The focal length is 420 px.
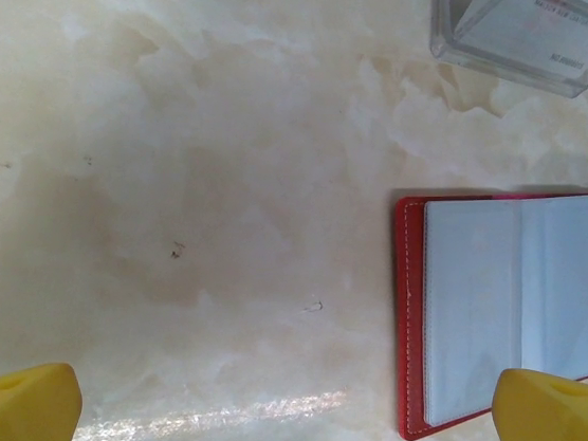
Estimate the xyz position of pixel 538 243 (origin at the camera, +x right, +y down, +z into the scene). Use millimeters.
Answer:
(119, 11, 204)

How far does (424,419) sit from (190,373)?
0.341 ft

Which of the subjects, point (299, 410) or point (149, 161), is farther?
point (299, 410)

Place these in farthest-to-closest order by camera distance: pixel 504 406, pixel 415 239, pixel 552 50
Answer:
pixel 552 50
pixel 415 239
pixel 504 406

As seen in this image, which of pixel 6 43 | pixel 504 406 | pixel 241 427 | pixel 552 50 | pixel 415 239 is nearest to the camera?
pixel 504 406

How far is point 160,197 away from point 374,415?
0.407 ft

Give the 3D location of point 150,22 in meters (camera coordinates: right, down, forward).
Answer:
(-0.046, -0.063, 0.133)

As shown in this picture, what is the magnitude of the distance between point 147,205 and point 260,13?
80 mm

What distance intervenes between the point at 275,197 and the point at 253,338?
52 mm

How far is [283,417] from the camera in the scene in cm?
15.3

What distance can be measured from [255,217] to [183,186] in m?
0.027

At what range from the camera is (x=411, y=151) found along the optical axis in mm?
182

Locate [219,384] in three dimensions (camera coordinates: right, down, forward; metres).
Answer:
(-0.026, 0.057, 0.142)

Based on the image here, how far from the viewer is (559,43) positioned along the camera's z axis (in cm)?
20.0

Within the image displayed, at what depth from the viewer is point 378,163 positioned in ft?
0.569

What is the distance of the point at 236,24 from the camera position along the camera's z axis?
0.146 metres

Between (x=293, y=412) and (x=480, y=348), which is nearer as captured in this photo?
(x=293, y=412)

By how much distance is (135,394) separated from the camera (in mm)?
129

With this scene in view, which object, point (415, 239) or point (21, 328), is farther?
point (415, 239)

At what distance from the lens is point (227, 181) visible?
0.473 feet

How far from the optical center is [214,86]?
0.466ft

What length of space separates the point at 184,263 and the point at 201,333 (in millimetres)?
25

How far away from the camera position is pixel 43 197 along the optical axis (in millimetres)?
118
